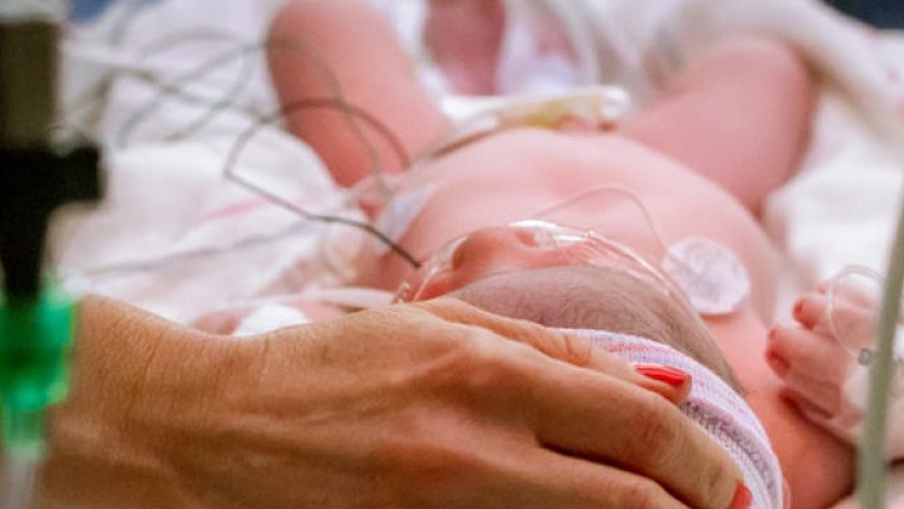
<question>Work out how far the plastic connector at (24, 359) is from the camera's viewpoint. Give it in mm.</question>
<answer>It's roughly 464 millimetres from the lens.</answer>
